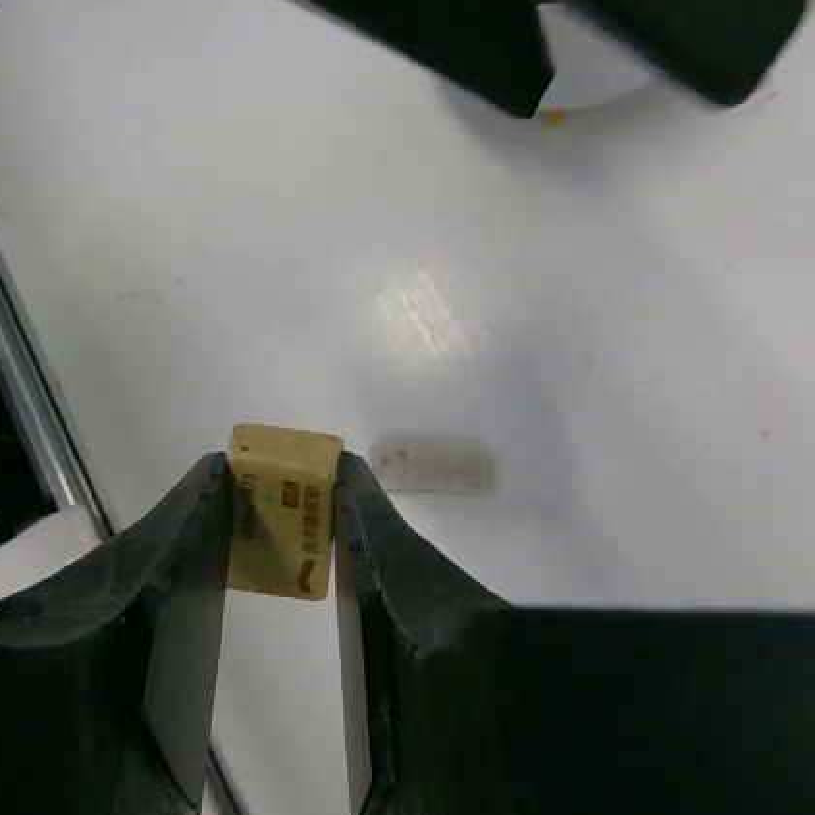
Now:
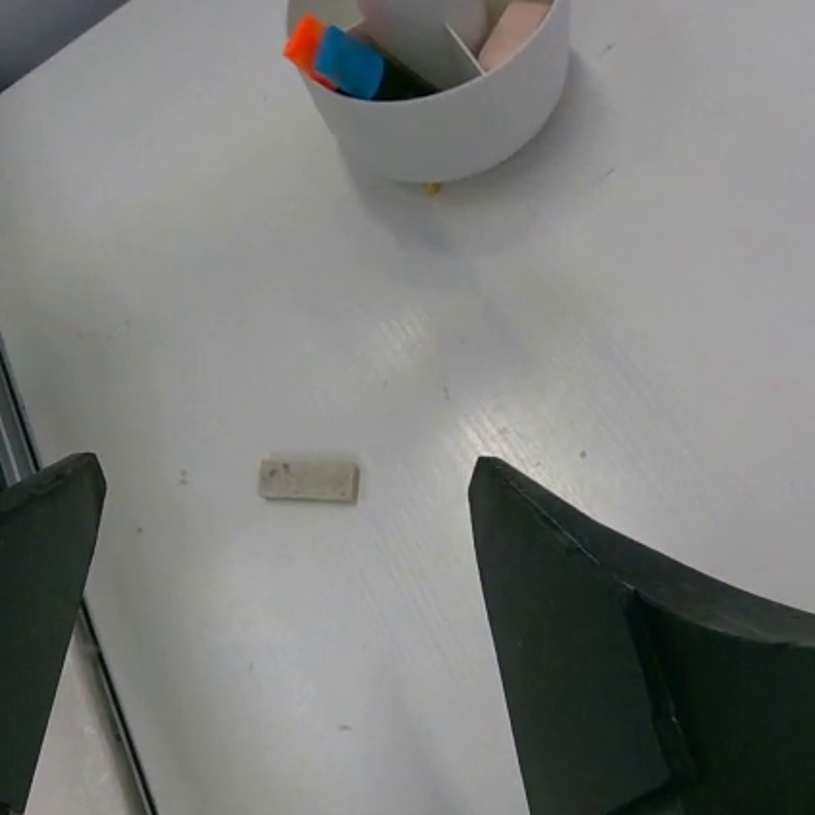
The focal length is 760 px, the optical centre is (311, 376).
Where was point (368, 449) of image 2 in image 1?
[497, 431]
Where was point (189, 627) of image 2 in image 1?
[290, 644]
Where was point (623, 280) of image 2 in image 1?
[798, 226]
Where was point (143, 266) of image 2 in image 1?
[193, 212]
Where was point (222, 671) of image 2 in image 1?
[335, 695]
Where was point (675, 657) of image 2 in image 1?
on the gripper
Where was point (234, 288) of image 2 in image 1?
[311, 237]
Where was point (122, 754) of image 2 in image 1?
[219, 794]
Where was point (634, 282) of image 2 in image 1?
[813, 228]
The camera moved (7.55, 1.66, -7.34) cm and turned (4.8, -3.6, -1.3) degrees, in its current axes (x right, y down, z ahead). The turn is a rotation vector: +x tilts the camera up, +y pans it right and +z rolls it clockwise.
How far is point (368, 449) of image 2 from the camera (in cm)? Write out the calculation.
Match in image 1: (497, 431)
Lens distortion: small
Corrected for the turn = (497, 431) rotated by (-4.8, 3.6, 1.3) degrees = (549, 502)
Parallax in x = 549 - 368 = 181 px
Pixels from centre = 549 - 311 = 238 px
Depth = (focal length * move right - pixels from centre * move ahead) / parallax = (760 * 7.55 - 238 * (-7.34)) / 181 = (5738 - (-1746.92)) / 181 = 7484.92 / 181 = 41.4 cm
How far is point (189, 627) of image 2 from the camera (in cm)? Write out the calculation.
Match in image 1: (290, 644)
Lens distortion: small
Corrected for the turn = (290, 644) rotated by (-4.8, 3.6, 1.3) degrees = (331, 718)
Parallax in x = 331 - 189 = 142 px
Pixels from centre = 331 - 311 = 20 px
Depth = (focal length * move right - pixels from centre * move ahead) / parallax = (760 * 7.55 - 20 * (-7.34)) / 142 = (5738 - (-146.8)) / 142 = 5884.8 / 142 = 41.4 cm
